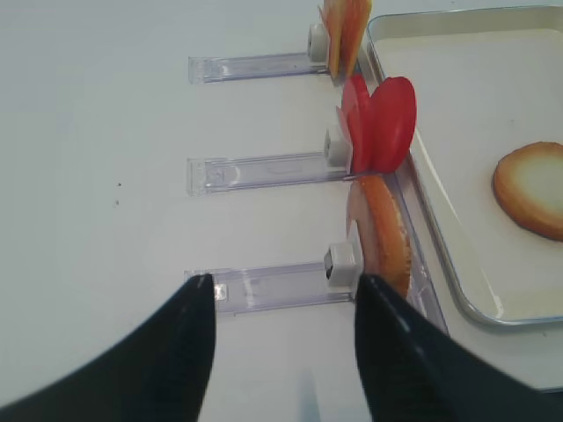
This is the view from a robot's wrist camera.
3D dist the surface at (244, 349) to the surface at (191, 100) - 266 millimetres.
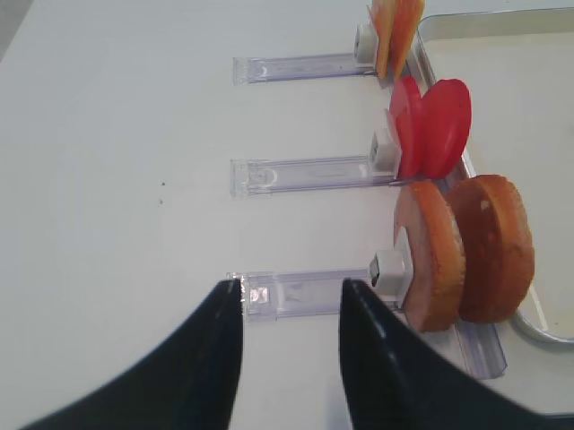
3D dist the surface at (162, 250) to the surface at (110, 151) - 130 millimetres.
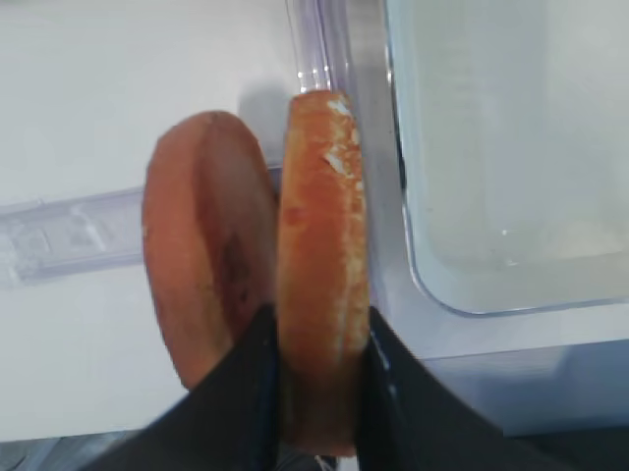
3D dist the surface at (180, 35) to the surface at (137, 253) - 101 millimetres.
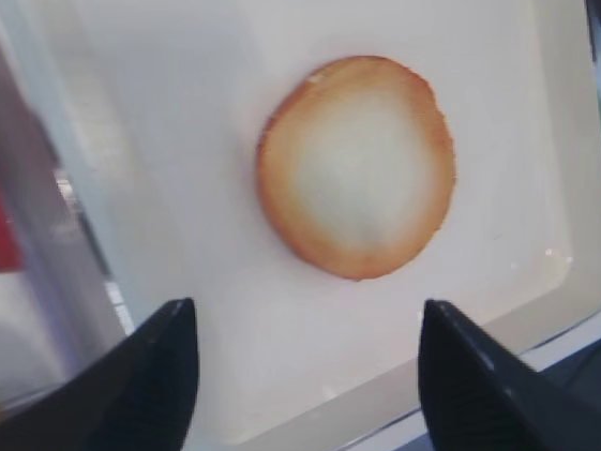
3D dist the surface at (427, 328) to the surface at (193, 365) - 51 millimetres.
